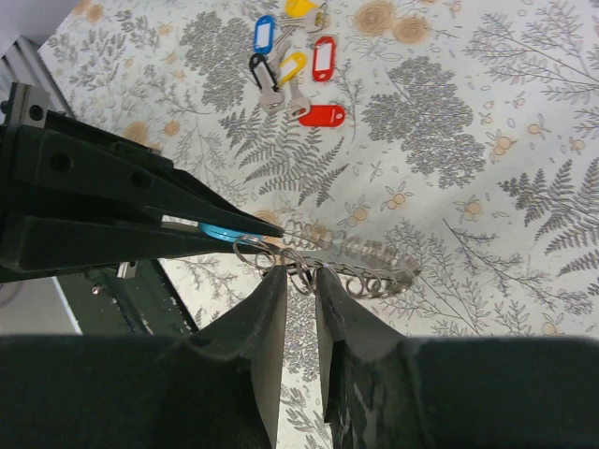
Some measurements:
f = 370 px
On which side should I place a label so it stays clear of the cloth at x=460, y=161, right or left?
left

If an object sitting exactly at the photo's centre swapped places with the cloth at x=460, y=161, which way would that object move, left or right?
right

